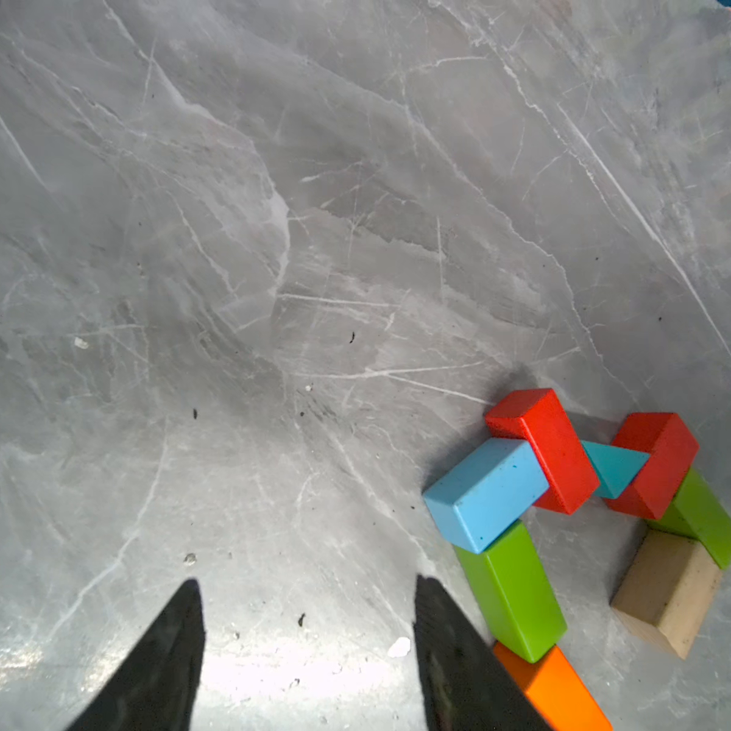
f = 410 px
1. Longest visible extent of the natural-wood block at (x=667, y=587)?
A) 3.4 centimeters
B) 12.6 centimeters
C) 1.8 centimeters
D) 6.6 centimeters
D
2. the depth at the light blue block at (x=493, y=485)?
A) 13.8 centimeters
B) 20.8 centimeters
B
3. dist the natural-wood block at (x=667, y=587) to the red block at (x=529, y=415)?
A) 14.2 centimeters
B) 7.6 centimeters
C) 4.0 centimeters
A
